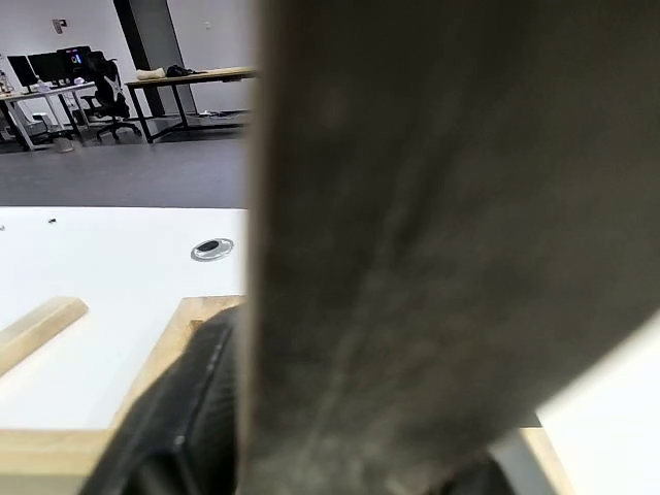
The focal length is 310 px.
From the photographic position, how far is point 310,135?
0.044 m

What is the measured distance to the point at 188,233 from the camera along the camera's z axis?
396 mm

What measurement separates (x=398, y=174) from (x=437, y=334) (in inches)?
1.09

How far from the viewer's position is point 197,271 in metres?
0.332

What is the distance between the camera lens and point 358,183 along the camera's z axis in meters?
0.046

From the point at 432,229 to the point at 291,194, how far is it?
0.022 m

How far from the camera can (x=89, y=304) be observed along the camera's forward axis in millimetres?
310

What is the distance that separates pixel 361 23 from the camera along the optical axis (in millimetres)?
40

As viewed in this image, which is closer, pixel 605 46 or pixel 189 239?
pixel 605 46

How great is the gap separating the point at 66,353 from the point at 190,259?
0.137 metres

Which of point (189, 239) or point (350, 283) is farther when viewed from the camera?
point (189, 239)

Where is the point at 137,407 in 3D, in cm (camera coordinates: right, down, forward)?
(-3.7, 2.7, 6.1)

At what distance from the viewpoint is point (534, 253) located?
0.152 ft

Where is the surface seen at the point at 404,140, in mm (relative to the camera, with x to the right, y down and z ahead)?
(11, -18, 44)

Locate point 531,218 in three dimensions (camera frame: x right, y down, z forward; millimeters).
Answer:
(29, -8, 45)

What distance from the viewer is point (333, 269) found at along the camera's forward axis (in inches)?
1.95

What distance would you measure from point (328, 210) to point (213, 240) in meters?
0.361

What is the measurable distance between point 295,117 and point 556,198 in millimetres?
38

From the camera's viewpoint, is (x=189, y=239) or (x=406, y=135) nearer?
(x=406, y=135)

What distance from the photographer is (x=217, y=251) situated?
36.1 cm
